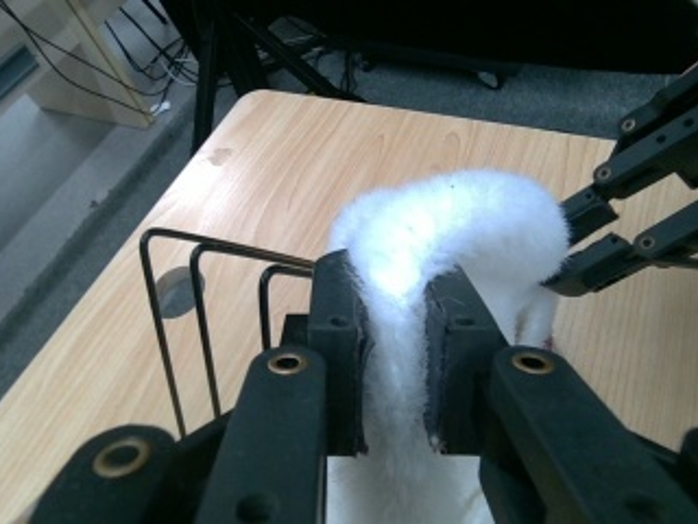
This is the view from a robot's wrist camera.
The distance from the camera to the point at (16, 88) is 114.0 cm.
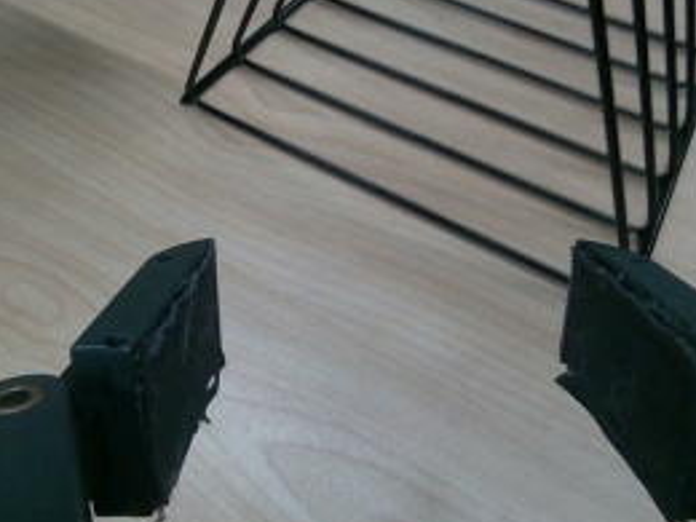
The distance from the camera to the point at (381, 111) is 24.6 cm.
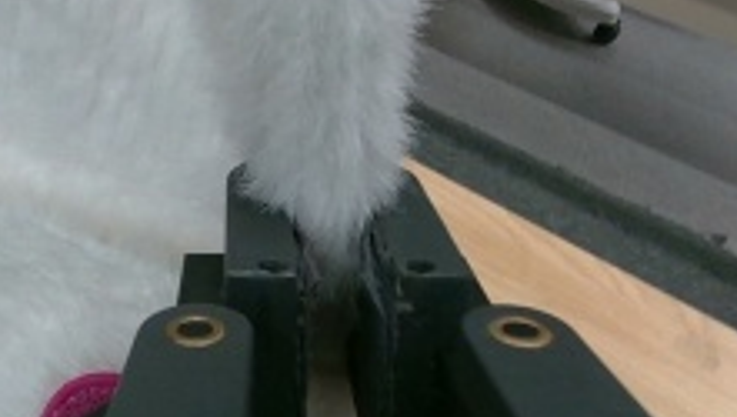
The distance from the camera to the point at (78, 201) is 12.9 cm.
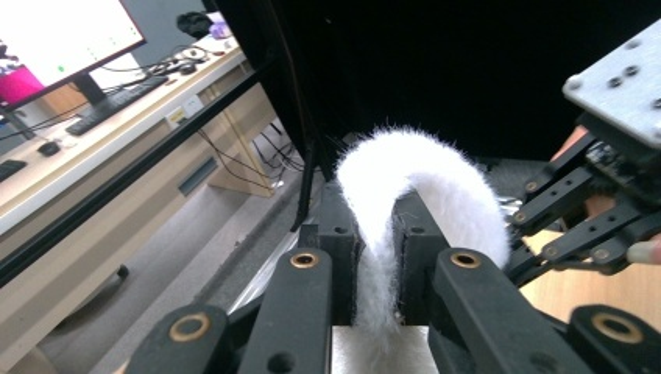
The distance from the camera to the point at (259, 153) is 212.1 cm.
